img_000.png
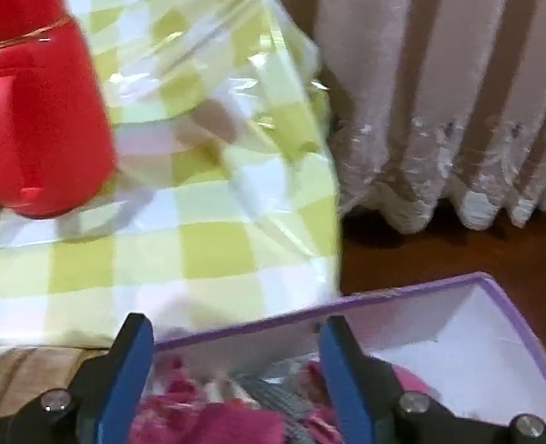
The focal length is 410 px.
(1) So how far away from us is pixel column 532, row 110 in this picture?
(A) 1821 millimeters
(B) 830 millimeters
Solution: B
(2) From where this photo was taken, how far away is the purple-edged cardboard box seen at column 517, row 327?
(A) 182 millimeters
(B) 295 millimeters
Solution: B
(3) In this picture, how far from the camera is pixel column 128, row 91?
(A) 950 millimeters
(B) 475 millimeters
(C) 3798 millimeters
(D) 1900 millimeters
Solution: B
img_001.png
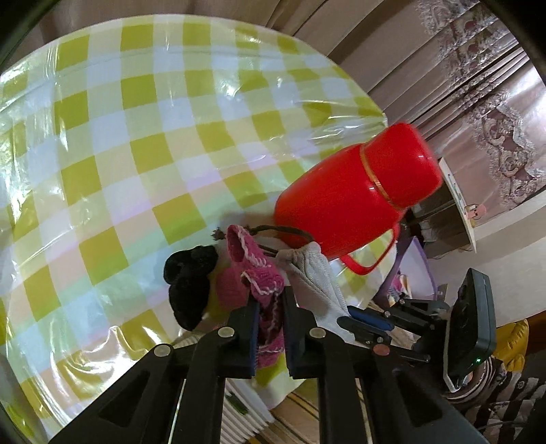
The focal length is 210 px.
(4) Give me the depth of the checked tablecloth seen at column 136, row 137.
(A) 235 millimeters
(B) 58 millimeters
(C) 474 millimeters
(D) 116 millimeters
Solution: A
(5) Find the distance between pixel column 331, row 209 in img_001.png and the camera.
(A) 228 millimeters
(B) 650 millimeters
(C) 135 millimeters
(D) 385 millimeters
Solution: A
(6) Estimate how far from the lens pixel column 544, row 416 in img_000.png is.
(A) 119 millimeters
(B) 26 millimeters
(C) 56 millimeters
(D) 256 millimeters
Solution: D
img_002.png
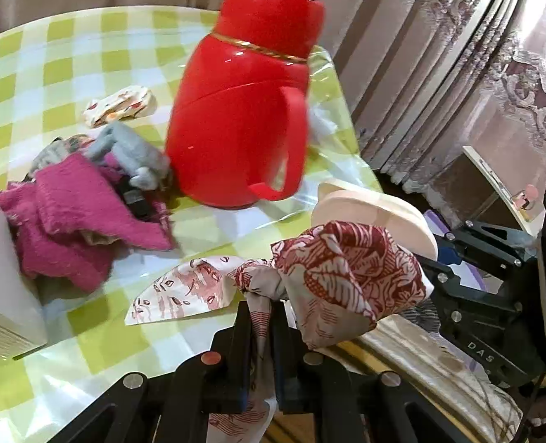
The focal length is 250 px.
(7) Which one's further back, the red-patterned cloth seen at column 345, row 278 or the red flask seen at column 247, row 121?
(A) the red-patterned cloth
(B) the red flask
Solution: B
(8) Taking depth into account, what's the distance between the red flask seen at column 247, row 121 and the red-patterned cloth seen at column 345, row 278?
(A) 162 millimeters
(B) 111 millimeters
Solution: A
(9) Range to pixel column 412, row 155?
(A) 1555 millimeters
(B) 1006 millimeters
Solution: A
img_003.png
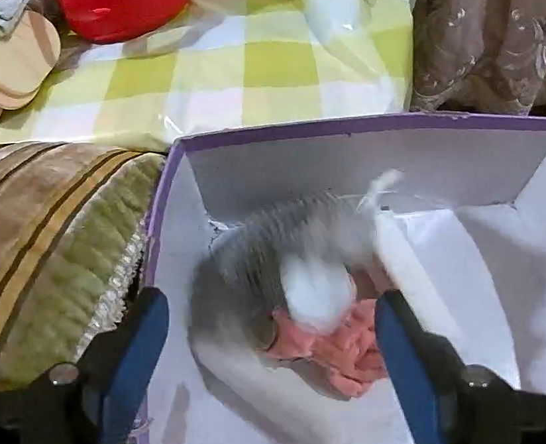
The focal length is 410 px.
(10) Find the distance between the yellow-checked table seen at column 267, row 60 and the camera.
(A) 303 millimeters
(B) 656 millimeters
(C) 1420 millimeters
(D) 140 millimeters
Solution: A
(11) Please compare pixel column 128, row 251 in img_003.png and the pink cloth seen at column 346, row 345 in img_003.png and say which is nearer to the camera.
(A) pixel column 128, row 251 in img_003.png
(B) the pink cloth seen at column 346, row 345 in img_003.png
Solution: A
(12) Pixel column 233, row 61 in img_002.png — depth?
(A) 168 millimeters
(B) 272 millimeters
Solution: A
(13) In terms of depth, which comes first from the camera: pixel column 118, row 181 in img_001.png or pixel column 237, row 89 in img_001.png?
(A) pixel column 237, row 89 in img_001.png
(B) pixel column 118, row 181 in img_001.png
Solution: B
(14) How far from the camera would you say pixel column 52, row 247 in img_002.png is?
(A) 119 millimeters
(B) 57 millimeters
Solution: A
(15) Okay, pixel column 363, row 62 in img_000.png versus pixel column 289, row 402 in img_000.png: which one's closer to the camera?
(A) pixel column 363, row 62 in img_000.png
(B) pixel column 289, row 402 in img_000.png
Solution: B
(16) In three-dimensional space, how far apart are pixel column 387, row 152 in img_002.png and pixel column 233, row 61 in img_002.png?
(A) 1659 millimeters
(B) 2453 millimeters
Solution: A
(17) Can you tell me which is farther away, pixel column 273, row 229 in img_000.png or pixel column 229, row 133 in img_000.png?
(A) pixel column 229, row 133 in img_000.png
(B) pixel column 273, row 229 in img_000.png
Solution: A
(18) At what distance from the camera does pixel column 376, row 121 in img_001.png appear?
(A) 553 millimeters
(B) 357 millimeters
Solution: B
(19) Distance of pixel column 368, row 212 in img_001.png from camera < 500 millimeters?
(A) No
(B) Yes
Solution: B
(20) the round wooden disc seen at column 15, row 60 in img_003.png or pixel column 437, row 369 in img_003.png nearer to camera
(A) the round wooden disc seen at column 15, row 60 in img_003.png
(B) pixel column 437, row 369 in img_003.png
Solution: B
